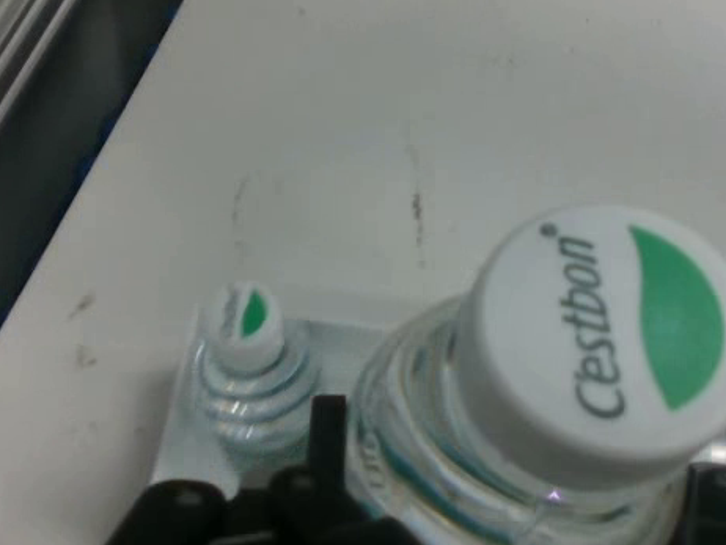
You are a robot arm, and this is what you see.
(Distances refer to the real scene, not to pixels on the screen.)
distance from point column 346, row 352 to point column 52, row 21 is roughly 44 cm
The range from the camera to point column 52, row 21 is 78 cm.
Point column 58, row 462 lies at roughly 54 cm from the camera.
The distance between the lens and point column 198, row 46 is 69 cm.
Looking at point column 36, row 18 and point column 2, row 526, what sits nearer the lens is point column 2, row 526.
